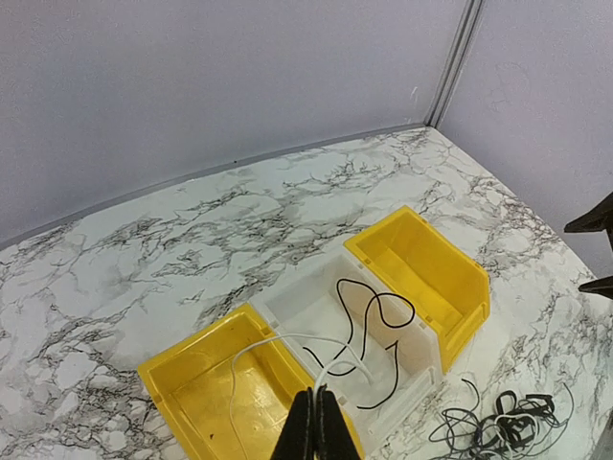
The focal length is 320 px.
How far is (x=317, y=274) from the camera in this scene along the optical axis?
1.093 feet

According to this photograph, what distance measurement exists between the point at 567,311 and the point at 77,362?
715 millimetres

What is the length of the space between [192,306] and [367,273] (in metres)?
0.21

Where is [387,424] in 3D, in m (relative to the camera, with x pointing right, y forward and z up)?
(0.070, 0.262, -0.175)

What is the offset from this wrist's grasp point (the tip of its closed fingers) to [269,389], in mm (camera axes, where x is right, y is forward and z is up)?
(-45, 214, -105)

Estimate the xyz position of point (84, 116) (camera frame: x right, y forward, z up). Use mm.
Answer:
(-314, 349, 165)

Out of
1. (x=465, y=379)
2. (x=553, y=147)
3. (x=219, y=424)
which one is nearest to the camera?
(x=219, y=424)

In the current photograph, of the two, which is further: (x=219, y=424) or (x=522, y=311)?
(x=522, y=311)

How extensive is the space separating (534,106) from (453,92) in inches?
8.87

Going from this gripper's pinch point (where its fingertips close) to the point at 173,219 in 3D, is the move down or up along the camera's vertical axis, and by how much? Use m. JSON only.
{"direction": "up", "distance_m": 0.077}

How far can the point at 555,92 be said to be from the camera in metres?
0.50

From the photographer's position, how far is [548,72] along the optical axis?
1.622ft

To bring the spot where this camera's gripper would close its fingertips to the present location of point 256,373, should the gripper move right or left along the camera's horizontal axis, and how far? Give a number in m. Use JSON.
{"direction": "left", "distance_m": 0.060}

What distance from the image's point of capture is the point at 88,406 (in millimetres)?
255

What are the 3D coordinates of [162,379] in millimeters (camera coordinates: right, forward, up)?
(-134, 249, -127)

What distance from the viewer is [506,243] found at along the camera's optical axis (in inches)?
19.92

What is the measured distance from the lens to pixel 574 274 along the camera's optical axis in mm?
483

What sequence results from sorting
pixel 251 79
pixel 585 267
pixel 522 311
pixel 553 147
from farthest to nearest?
pixel 553 147 > pixel 585 267 > pixel 251 79 > pixel 522 311

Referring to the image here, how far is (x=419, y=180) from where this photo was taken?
1.927 feet

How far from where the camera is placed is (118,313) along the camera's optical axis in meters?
0.33

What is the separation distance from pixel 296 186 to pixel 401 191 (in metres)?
0.19

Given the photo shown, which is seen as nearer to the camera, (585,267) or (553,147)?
(585,267)

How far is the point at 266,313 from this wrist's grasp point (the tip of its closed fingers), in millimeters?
196

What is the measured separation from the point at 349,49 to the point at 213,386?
1.846 ft

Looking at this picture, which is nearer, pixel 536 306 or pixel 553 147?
pixel 536 306

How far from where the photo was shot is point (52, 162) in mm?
358

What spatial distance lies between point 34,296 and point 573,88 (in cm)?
99.2
